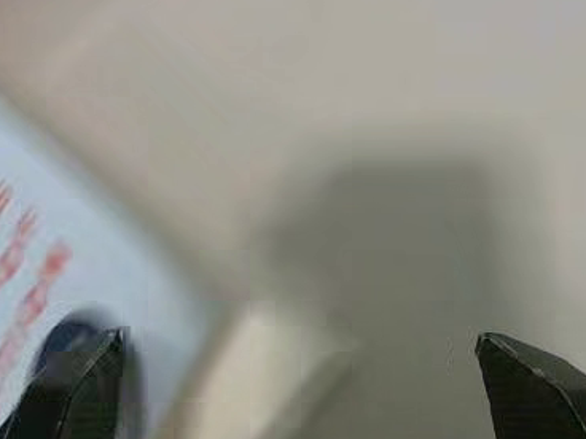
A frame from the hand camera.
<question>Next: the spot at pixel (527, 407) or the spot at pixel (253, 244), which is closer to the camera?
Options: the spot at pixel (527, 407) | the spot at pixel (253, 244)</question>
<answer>the spot at pixel (527, 407)</answer>
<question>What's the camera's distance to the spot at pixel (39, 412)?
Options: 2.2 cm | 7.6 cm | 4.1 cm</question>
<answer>7.6 cm</answer>
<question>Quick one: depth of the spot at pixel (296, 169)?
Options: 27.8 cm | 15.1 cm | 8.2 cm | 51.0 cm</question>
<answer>15.1 cm</answer>
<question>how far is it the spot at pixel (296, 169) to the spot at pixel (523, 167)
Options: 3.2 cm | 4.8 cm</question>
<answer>4.8 cm</answer>
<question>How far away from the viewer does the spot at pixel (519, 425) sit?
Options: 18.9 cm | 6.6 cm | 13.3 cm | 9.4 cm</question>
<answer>9.4 cm</answer>
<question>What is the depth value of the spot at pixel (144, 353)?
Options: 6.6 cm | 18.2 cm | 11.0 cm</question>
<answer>11.0 cm</answer>
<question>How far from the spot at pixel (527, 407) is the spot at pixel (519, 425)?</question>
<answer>0.4 cm</answer>
